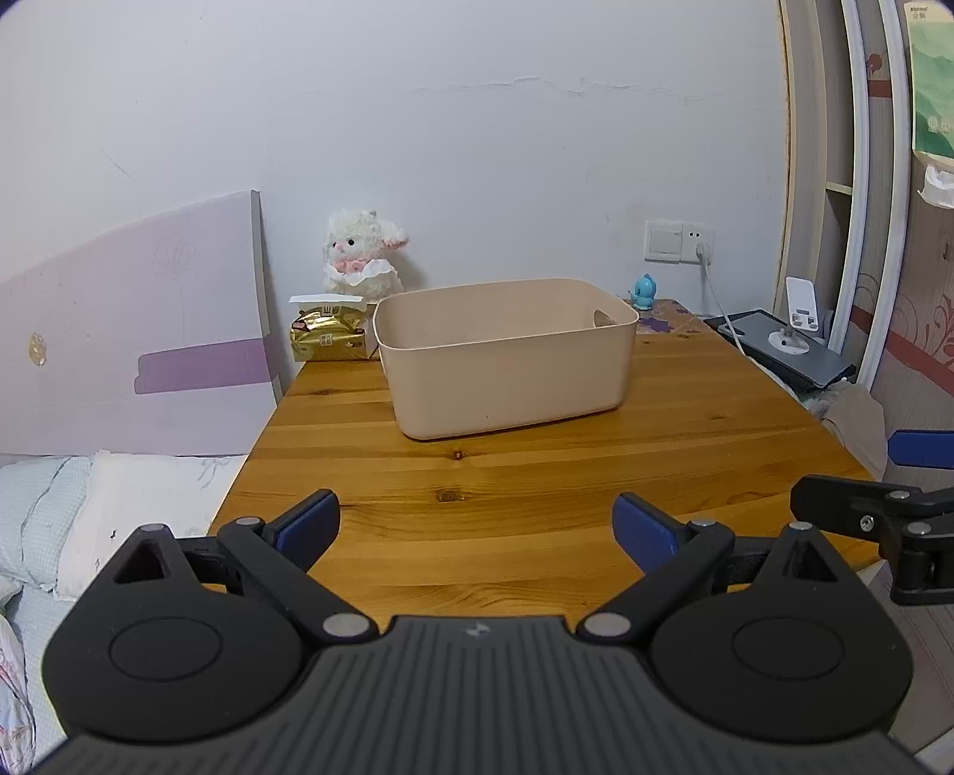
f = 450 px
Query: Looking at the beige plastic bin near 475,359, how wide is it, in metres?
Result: Around 0.271 metres, I'd say.
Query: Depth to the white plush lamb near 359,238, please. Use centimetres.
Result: Around 72.7 centimetres.
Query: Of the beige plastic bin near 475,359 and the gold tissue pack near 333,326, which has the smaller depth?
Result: The beige plastic bin.
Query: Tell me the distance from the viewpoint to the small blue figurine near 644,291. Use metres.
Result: Roughly 0.835 metres.
